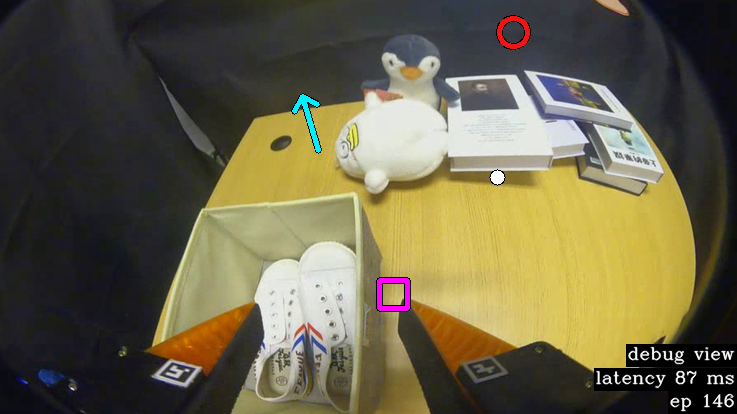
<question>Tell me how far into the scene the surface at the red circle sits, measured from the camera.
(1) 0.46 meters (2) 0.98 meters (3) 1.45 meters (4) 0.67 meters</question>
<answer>(1) 0.46 meters</answer>
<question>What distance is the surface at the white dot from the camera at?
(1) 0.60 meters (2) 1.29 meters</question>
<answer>(1) 0.60 meters</answer>
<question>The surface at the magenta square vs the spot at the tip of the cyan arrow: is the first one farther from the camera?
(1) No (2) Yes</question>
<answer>(1) No</answer>
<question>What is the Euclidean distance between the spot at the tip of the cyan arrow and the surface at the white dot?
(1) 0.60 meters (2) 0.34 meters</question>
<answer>(1) 0.60 meters</answer>
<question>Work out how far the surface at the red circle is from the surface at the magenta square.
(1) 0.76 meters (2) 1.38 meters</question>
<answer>(1) 0.76 meters</answer>
